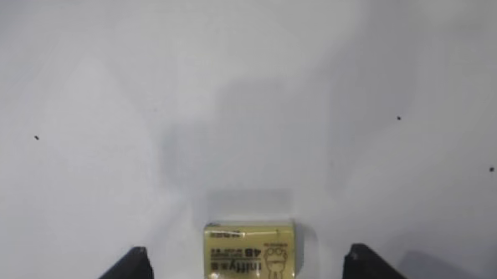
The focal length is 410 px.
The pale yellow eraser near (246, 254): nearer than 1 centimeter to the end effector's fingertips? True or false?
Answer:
false
